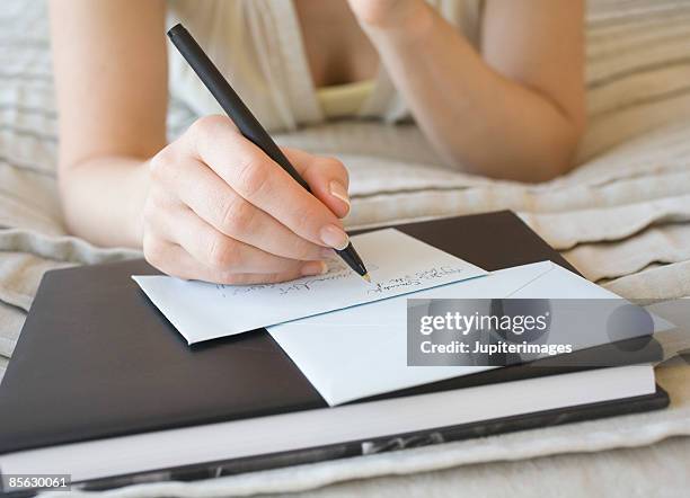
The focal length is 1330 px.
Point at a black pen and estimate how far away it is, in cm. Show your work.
Location: (245, 118)
Edges: (173, 28), (369, 281)
Size in pixels = sqrt((369 - 173)^2 + (281 - 28)^2) = 320 px
True size ≈ 13.0 cm
Depth = focal length * true size / size in pixels = 1330 * 13.0 / 320 = 54.0 cm
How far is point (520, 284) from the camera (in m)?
0.534
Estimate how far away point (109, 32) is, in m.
0.748
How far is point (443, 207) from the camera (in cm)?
66.1
